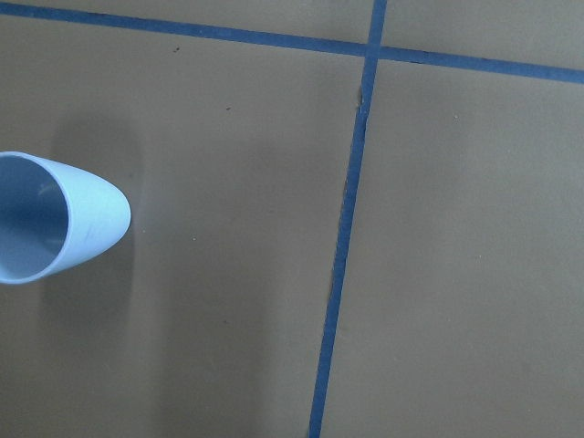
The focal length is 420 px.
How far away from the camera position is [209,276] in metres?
0.350

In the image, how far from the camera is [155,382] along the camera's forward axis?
1.166 feet

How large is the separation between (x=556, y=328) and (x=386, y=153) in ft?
0.634

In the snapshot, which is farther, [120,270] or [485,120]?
[120,270]

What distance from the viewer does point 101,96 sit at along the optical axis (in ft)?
1.151

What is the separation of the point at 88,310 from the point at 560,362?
389mm

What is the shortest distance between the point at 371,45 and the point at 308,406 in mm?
298

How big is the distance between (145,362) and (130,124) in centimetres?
20.0

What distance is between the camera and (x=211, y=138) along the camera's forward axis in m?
0.346

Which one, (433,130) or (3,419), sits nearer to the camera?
(433,130)

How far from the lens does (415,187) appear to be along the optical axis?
33.7 cm

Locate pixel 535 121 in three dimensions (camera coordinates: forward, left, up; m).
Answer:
(0.329, -0.189, 0.075)

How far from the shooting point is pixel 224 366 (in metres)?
0.351

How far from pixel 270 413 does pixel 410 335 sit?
132 mm

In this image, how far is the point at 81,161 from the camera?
1.161 feet

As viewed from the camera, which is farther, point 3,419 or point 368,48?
point 3,419

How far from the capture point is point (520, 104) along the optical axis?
1.082 feet

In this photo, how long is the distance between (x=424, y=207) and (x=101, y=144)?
0.270 m

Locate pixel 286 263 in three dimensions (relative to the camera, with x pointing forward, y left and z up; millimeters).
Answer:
(346, 6, -37)

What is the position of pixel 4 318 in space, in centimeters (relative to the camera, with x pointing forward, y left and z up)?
(36.2, 24.9, -8.7)

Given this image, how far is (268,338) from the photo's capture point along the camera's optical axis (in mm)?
348
